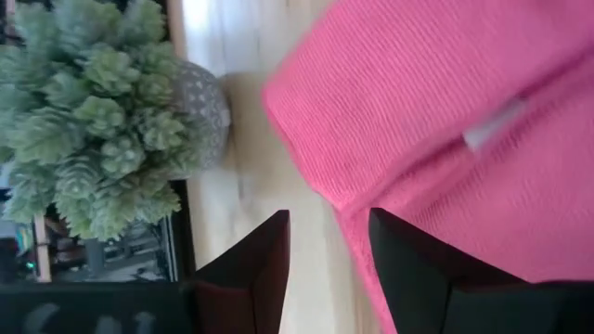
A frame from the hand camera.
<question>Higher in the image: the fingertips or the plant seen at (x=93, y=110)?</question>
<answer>the plant seen at (x=93, y=110)</answer>
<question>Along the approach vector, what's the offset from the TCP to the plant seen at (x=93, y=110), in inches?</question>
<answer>1.8 in</answer>
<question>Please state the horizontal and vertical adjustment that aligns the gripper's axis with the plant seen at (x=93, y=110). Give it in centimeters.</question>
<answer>left by 10.8 cm, up by 3.4 cm</answer>
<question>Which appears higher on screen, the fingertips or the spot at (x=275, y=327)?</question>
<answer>the fingertips</answer>
